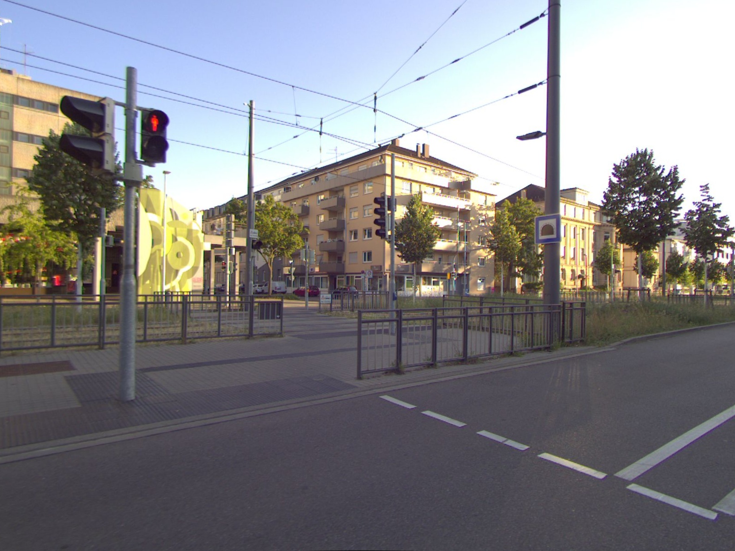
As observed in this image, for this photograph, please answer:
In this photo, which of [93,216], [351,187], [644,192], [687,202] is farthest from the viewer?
[351,187]

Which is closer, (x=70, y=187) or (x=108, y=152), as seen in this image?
(x=108, y=152)

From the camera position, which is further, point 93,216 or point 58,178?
point 93,216

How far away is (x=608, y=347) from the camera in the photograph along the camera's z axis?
1017 centimetres

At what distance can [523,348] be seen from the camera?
9529 mm

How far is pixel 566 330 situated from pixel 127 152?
924 cm

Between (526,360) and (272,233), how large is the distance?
114 feet

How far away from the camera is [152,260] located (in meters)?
34.3

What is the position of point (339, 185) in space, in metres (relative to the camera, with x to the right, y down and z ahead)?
(-3.78, -11.69, 61.44)

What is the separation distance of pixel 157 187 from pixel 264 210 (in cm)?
1018

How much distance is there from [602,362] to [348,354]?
15.0 feet

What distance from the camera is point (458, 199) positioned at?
2359 inches

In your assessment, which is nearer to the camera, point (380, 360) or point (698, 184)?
point (380, 360)

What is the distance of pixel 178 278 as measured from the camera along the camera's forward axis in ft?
117

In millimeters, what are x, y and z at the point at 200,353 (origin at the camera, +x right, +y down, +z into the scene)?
(-2869, 1291, 7760)

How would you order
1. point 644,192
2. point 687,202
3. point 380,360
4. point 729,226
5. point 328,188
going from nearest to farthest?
point 380,360
point 644,192
point 729,226
point 687,202
point 328,188

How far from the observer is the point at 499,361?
26.5ft

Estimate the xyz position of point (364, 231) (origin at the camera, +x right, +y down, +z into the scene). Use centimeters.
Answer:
(-43, -537, 5706)

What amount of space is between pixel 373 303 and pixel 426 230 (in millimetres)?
6523

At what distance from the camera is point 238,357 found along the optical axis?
7.59 m

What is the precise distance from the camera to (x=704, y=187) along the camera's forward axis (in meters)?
23.7

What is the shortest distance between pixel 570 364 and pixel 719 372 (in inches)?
92.7

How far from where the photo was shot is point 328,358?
776 cm
